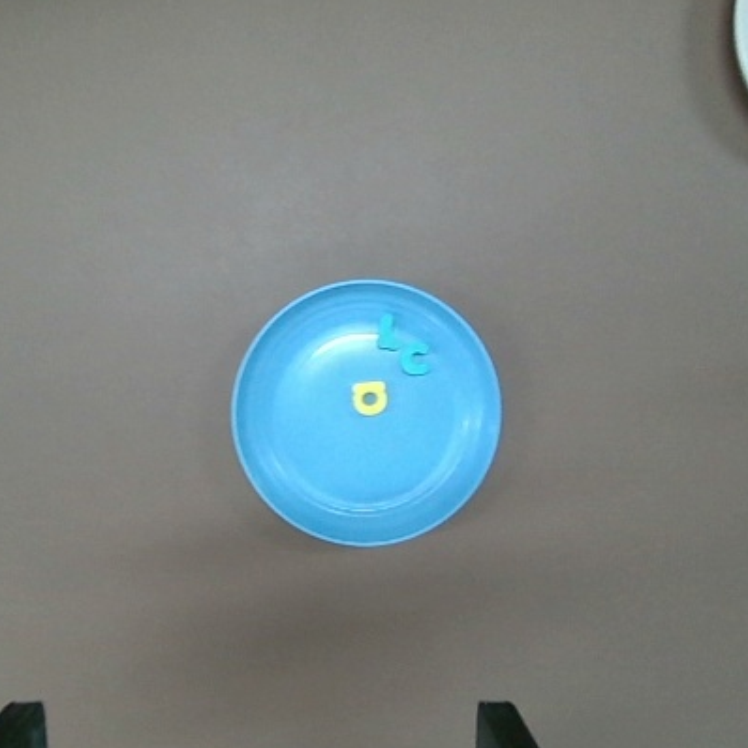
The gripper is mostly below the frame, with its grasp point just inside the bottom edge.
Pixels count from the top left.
Q1. Is the blue plate at pixel x=365, y=391 on the gripper's right or left side?
A1. right

Q2. If I want the jaws centered on the blue plate at pixel x=365, y=391 vertically in the wrist view, how far up or down do I go? Report lengths in centimeters.
A2. up by 6.6

Q3. Tell me how far into the scene the blue plate at pixel x=365, y=391 sits, measured from the camera. Report lengths in centimeters. Digits only.
A3. 55.1

